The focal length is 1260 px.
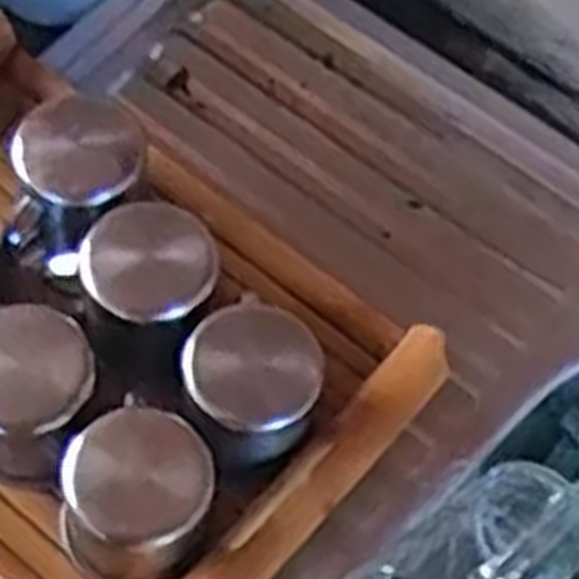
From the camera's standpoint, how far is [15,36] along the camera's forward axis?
731 millimetres

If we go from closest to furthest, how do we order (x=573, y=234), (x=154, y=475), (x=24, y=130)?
(x=154, y=475), (x=24, y=130), (x=573, y=234)

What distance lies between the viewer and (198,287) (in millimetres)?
588

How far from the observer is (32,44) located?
2.476 feet

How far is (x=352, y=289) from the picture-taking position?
67.9 centimetres

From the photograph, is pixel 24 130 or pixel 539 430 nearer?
pixel 24 130

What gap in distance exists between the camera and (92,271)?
0.591 m

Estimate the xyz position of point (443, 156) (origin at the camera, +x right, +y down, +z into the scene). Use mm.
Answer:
(85, -73, 724)

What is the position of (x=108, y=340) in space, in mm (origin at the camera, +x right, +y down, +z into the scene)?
(-90, 25, 623)

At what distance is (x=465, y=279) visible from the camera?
69.2 centimetres

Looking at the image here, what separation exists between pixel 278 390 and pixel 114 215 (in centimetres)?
11.8

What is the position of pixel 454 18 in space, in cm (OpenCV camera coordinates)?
(9.6, -15.8, 77.5)

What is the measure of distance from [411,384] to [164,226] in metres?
0.138

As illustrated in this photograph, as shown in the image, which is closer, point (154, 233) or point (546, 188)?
point (154, 233)

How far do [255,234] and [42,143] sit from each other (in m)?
0.124

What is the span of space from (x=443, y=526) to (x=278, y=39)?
312 mm

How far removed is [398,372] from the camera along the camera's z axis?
1.994 ft

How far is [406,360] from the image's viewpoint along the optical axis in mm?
610

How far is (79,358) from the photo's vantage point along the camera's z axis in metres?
0.566

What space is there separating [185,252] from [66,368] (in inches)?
3.07

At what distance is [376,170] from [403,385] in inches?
6.40

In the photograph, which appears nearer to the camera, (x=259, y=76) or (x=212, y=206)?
(x=212, y=206)

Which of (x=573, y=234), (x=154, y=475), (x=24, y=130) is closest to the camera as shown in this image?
(x=154, y=475)
